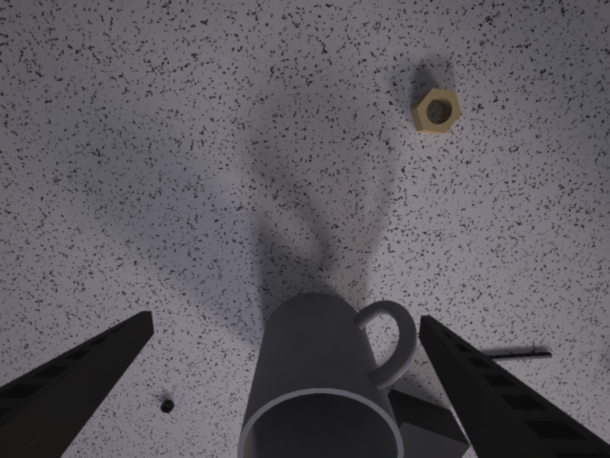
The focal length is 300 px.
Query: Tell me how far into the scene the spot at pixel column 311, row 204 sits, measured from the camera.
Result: Approximately 22.2 cm.
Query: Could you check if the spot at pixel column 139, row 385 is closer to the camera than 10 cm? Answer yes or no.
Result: no
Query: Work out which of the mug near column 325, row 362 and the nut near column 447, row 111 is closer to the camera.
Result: Should be the mug.
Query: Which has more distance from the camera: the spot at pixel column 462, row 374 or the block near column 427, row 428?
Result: The block near column 427, row 428 is the more distant one.
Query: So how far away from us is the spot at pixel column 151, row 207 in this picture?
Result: Looks like 22.3 cm.
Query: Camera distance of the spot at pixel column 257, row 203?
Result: Its depth is about 22.2 cm.
